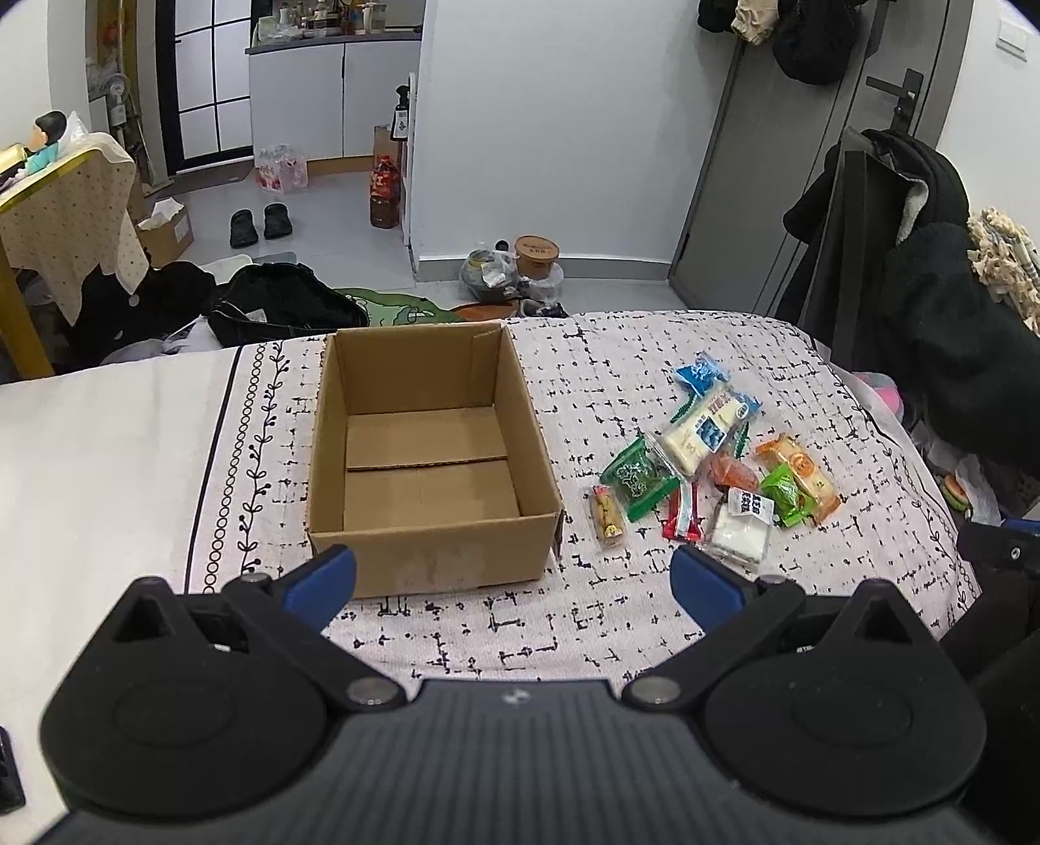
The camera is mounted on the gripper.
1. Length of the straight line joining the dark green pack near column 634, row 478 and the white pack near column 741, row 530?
10.8 centimeters.
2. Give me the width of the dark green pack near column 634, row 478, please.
5.3 centimeters.
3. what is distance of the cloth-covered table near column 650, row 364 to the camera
54.8 centimeters.
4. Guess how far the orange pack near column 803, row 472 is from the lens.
43.0 centimeters.
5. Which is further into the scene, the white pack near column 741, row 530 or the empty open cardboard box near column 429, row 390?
The empty open cardboard box.
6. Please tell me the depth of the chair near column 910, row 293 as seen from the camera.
46.8 centimeters.
